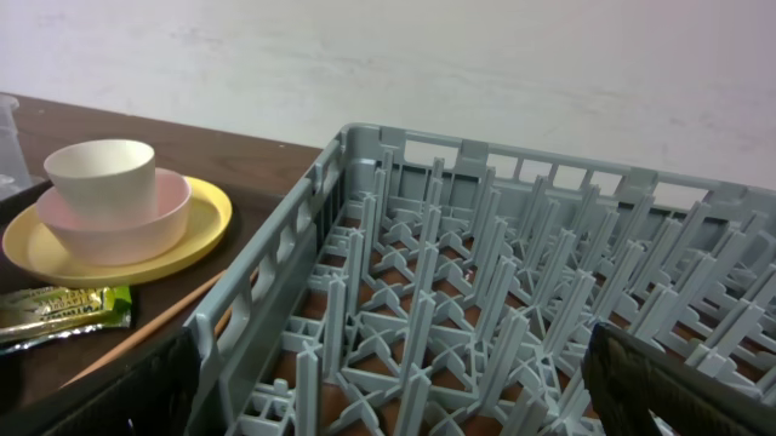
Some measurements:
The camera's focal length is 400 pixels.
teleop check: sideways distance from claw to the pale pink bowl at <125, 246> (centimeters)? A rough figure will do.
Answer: Left: 22 centimeters.
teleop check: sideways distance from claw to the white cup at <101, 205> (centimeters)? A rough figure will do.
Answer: Left: 22 centimeters.
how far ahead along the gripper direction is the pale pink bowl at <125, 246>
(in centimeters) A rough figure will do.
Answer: 21 centimeters.
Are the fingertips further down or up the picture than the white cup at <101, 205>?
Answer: Down.
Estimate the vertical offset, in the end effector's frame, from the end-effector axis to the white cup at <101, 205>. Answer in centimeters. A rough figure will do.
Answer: Down: 5 centimeters.
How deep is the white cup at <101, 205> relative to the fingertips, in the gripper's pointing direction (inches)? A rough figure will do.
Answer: 8 inches.
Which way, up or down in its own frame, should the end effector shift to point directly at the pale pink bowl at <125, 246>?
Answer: Down.
